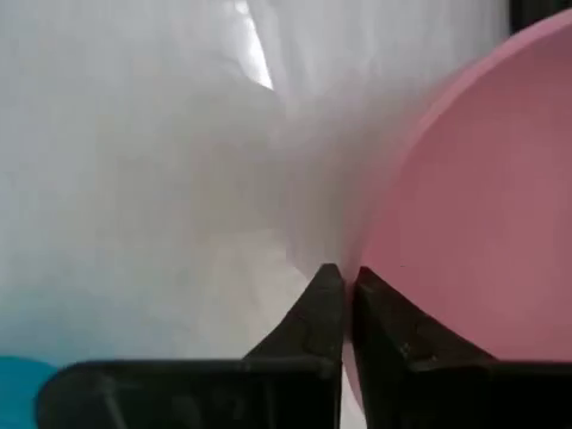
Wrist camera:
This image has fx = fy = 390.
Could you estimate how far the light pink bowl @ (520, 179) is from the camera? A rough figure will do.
About 5 inches.

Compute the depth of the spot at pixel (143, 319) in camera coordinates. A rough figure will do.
The depth is 7 inches.

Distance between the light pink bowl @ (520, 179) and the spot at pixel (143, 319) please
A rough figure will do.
It comes to 6 inches.

